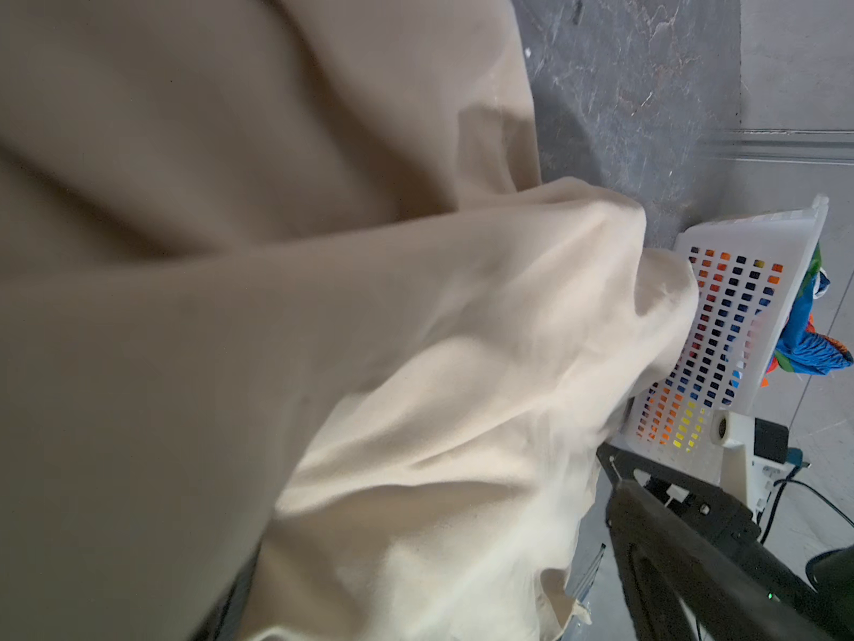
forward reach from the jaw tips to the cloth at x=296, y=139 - 0.026 m
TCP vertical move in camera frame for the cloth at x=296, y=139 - up
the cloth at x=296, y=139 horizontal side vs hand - left
